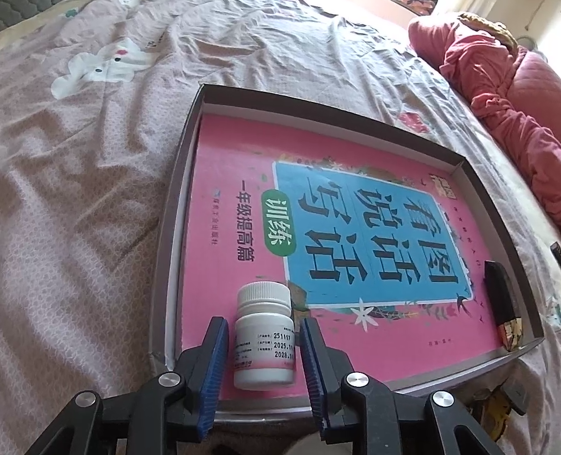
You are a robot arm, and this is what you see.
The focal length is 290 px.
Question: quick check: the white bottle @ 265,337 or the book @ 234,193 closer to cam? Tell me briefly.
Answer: The white bottle is nearer.

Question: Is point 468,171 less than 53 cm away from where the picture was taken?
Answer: Yes.

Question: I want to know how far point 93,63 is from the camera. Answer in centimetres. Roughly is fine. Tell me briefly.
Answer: It's 23 cm away.

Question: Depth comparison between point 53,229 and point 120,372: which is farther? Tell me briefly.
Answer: Point 53,229, I'd say.

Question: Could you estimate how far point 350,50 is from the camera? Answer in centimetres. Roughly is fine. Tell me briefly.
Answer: Somewhere near 48 cm.

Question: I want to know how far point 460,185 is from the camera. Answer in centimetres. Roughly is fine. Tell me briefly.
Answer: Close to 29 cm.

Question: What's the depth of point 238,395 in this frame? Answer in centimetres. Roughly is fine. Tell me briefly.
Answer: It's 11 cm away.

